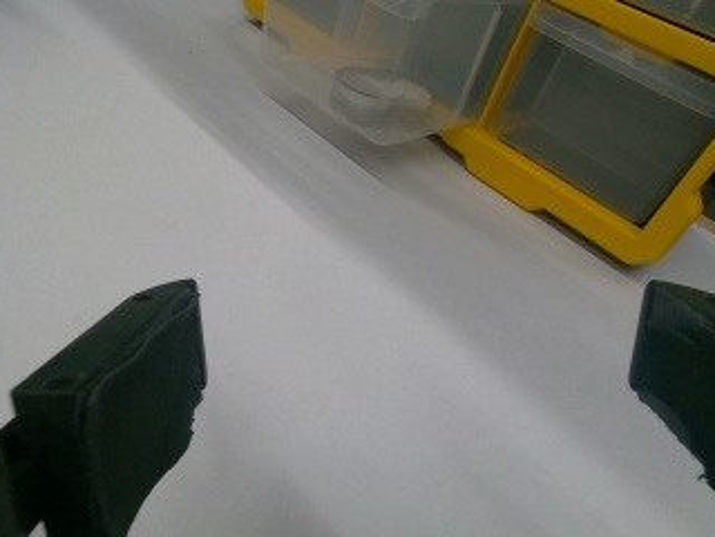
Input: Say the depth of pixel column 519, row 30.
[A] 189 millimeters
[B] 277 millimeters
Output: B
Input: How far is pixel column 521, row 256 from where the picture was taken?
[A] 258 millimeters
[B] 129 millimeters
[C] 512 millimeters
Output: A
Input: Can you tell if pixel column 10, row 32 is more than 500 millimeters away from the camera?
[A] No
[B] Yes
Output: A
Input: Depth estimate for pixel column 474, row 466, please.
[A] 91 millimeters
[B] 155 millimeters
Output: B
